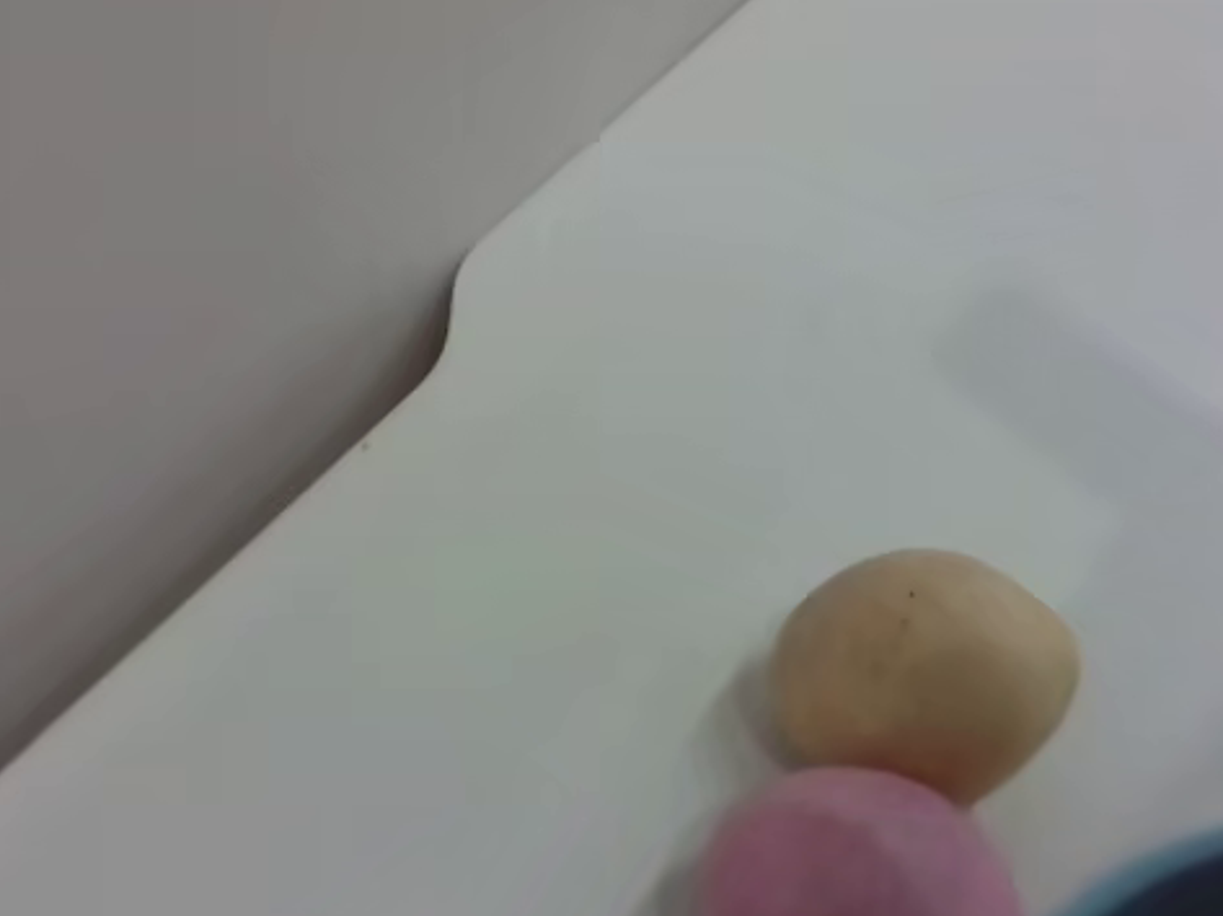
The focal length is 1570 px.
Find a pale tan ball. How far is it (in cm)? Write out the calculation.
Position in the image: (919, 668)
Endpoints: (897, 772), (957, 555)
Size in the image = √((957 − 897)² + (772 − 555)²) = 225 px
Physical size ≈ 5.0 cm
Depth = focal length × physical size ÷ size in the image = 1570 × 5.0 ÷ 225 = 34.9 cm
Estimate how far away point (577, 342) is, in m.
0.46
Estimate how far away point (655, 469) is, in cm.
42.4
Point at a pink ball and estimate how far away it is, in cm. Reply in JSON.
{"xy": [857, 906], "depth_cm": 29.8}
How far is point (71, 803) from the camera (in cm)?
36.7
